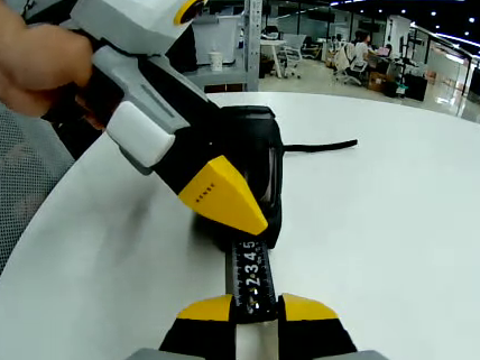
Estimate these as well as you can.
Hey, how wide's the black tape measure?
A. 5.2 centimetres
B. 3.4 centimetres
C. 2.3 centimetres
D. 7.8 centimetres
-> C
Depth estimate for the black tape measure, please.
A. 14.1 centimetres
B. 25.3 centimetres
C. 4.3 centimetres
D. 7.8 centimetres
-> A
